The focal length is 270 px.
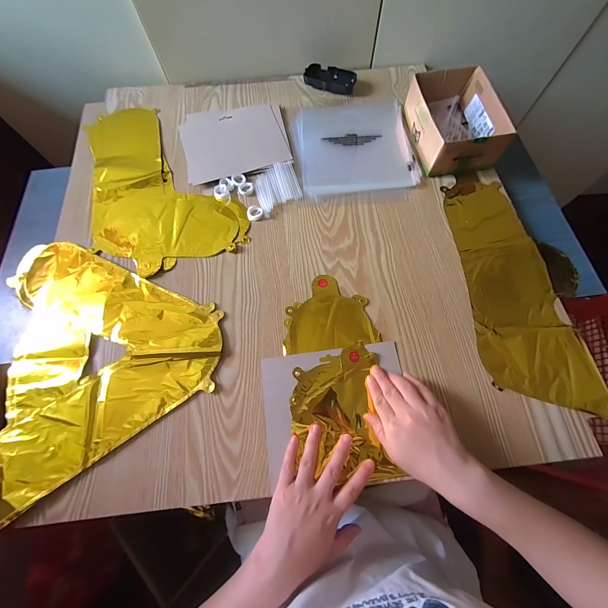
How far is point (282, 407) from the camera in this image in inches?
14.80

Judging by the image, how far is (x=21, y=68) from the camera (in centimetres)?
68.4

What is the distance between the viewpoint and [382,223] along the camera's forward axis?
0.475m

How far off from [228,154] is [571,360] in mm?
661

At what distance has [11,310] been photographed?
1.504ft

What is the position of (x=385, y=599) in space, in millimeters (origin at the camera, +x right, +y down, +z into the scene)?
(74, 268, 247)

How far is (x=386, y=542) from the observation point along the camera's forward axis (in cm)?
35.8

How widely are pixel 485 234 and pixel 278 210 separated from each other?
14.07 inches

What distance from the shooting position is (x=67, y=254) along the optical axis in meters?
0.466

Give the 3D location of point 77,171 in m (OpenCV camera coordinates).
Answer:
(-0.454, -0.266, 0.547)

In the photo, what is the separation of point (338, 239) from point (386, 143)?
238 millimetres

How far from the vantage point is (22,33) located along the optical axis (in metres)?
0.649

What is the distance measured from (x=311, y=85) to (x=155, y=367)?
2.152 ft

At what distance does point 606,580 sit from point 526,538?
64 millimetres

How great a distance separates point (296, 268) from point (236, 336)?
0.144 meters

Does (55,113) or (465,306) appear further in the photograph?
(55,113)

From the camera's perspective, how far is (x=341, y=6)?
22.65 inches

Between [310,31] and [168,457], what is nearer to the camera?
[168,457]

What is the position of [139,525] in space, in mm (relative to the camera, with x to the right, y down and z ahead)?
(-435, 586, 722)

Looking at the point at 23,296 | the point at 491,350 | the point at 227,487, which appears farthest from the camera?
the point at 23,296

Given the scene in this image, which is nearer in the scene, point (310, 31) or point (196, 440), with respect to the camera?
point (196, 440)

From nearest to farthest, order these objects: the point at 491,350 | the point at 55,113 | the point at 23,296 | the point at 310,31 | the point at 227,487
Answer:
1. the point at 227,487
2. the point at 491,350
3. the point at 23,296
4. the point at 310,31
5. the point at 55,113

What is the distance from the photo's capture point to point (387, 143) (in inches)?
21.04
